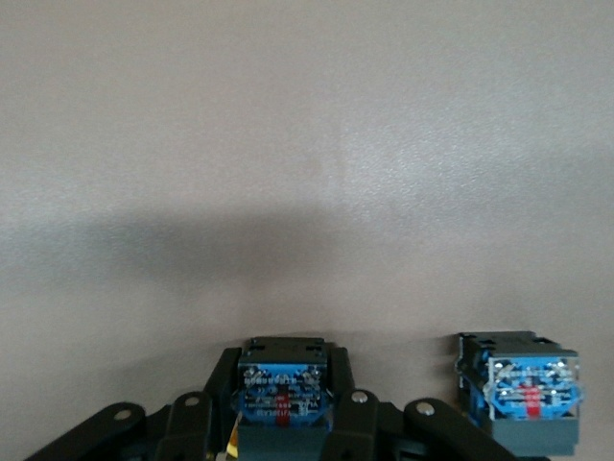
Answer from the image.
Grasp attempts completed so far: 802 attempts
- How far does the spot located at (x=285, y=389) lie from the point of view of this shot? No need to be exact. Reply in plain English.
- I'd say 14 cm.
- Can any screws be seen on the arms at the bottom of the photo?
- Yes, several screws.
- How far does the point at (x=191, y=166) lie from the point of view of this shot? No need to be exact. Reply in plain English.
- Estimated at 16 cm.
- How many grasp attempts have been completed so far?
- 802 attempts
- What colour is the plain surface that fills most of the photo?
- The surface is grey.
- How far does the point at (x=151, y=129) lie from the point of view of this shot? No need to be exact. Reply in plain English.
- 16 cm.
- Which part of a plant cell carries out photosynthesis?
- The chloroplast
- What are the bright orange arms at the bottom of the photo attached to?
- The arms are black, not orange.
